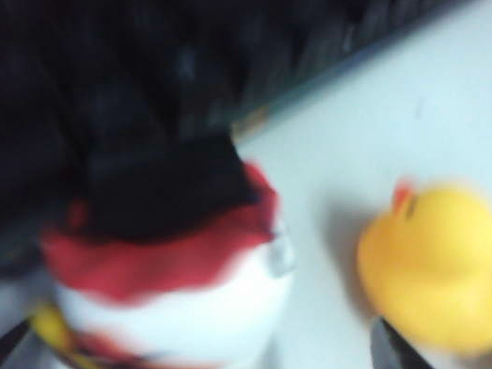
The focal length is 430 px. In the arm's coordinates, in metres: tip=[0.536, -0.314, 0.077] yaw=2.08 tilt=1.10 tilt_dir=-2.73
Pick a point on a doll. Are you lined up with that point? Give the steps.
Doll: at (174, 303)
Spot straight below the gripper: (205, 323)
Gap right in the picture ≈ -0.007 m
Gap up in the picture ≈ 0.002 m
Picture right, in the arm's axes = (cos(yaw), sin(yaw)) = (cos(2.08), sin(2.08)) = (-0.487, 0.873)
Picture up, in the arm's axes = (-sin(yaw), cos(yaw)) = (-0.873, -0.487)
Move = gap right × picture right + gap up × picture up = -0.007 × (-0.487, 0.873) + 0.002 × (-0.873, -0.487) = (0.002, -0.007) m
New position = tip + move = (0.536, -0.314) + (0.002, -0.007) = (0.538, -0.321) m
Distance to move = √(0.002² + (-0.007)²) = 0.007 m
Lined up (within 0.02 m)? 0.007 < 0.02, so yes
